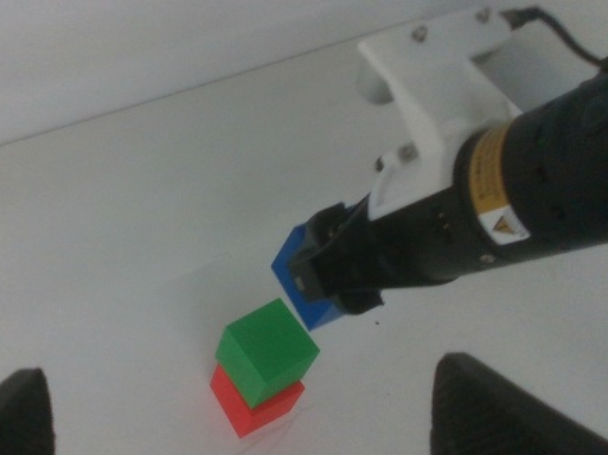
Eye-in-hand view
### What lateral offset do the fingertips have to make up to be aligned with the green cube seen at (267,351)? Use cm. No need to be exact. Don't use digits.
Two centimetres right.

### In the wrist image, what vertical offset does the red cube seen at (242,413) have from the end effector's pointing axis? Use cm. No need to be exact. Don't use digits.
Twenty-two centimetres down.

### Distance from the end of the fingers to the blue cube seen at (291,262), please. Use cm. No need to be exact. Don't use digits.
Twenty-three centimetres.

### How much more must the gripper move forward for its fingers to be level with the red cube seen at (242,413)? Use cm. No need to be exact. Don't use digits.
Thirty centimetres.

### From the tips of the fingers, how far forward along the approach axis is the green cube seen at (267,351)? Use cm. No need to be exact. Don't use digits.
Twenty-seven centimetres.

